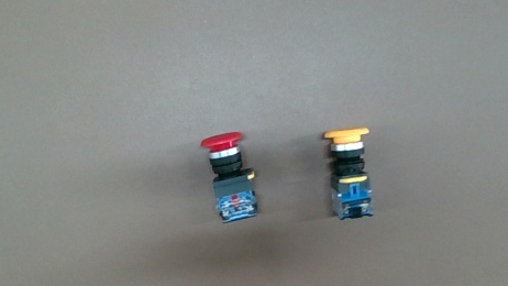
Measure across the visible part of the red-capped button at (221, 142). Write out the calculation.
Actual span ≈ 3.6 cm
Edges: (203, 147), (242, 137)
Apparent span = √((242 - 203)² + (147 - 137)²) = 40 px
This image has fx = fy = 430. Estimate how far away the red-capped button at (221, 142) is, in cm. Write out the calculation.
Depth = focal length · actual span / apparent span = 430 · 3.6 / 40 = 38.7 cm
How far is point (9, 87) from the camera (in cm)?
40.0
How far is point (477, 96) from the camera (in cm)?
39.1
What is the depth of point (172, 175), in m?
0.413
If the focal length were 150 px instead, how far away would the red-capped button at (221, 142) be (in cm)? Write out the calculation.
Depth = focal length · actual span / apparent span = 150 · 3.6 / 40 = 13.5 cm
